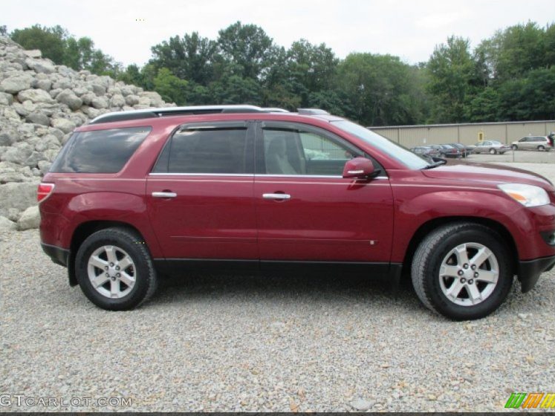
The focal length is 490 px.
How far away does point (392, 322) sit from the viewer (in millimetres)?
4106

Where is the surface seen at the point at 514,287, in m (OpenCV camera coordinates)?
(2.30, 0.78, 4.74)

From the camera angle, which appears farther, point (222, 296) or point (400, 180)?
point (222, 296)

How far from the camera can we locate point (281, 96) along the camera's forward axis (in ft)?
254

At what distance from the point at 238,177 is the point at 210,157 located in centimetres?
36

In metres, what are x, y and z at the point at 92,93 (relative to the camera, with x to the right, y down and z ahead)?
(-7.36, -4.57, 19.63)

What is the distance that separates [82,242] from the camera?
15.7ft

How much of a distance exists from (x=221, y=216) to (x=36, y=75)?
18.8 metres

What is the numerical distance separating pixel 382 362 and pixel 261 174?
6.16 feet

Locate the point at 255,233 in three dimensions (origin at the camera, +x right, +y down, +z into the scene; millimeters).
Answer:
(-189, 226, 4333)

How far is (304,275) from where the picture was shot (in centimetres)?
438

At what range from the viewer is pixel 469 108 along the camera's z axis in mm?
71636

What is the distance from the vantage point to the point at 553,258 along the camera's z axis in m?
4.01

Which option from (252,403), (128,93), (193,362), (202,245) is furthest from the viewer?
(128,93)

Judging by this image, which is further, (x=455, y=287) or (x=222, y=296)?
(x=222, y=296)

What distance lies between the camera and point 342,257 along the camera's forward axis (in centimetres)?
423

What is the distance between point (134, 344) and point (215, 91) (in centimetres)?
6878

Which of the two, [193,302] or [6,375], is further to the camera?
[193,302]

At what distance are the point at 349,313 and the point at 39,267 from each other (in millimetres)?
4323

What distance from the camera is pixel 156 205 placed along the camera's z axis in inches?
177

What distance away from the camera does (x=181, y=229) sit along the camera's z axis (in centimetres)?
448

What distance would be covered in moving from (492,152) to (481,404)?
41.3m

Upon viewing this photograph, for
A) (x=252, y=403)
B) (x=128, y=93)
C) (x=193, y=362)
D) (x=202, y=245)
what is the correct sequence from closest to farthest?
1. (x=252, y=403)
2. (x=193, y=362)
3. (x=202, y=245)
4. (x=128, y=93)
